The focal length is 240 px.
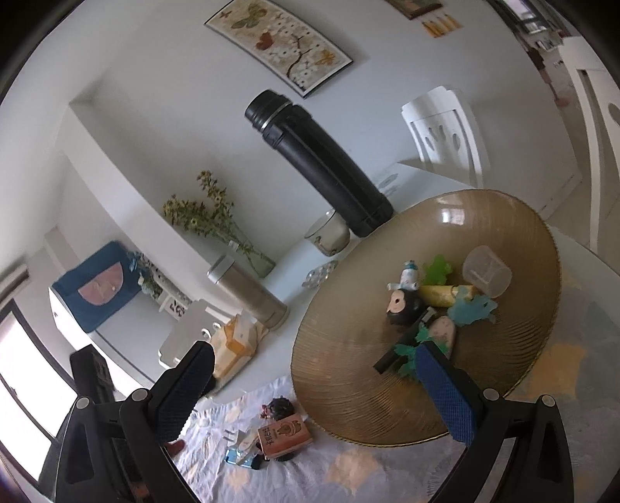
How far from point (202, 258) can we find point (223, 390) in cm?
57.3

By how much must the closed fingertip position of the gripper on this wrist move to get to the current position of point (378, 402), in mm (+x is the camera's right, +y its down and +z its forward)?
(60, 83, 65)

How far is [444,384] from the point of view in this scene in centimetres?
7.6

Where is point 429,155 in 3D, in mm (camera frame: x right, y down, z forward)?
(387, -395, 655)

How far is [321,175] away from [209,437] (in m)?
0.571

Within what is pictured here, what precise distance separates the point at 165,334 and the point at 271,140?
112.1 cm

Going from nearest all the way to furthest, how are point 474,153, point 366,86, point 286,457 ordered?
point 286,457 < point 474,153 < point 366,86

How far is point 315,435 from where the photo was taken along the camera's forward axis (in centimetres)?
22.7

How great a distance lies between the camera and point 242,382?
1.477 feet

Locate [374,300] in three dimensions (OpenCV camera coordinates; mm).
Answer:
(81, 33, 301)

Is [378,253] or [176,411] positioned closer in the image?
[176,411]

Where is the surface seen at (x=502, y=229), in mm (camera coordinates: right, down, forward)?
(178, -43, 170)

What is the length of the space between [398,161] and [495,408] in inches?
38.36

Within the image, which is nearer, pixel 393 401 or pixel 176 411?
pixel 176 411

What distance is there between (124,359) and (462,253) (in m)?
1.297

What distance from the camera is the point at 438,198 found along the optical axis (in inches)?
9.69

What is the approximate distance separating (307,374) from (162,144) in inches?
43.79

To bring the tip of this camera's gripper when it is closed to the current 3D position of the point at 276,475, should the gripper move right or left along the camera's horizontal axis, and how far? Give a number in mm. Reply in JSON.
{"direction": "left", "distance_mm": 44}

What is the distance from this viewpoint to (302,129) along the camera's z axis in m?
0.391

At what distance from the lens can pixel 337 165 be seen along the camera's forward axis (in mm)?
423

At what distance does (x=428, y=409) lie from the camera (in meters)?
0.156

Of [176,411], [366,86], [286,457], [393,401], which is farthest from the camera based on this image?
[366,86]

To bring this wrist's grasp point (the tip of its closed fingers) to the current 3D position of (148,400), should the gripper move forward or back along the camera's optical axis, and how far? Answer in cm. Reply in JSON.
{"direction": "back", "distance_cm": 7.0}

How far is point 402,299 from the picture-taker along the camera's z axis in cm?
23.8

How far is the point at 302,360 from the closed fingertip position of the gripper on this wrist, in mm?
125

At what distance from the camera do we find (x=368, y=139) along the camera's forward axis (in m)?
0.808

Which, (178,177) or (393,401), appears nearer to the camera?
(393,401)
